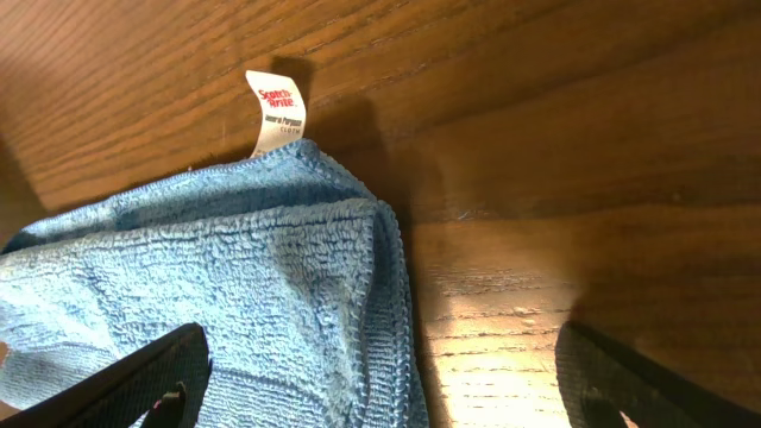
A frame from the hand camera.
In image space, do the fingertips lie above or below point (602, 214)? Below
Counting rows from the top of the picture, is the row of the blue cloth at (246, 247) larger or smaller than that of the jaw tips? Smaller
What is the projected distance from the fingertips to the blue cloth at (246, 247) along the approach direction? About 3.3 cm
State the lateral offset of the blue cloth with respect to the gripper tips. Left 4.1 cm
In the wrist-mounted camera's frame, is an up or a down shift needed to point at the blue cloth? Up
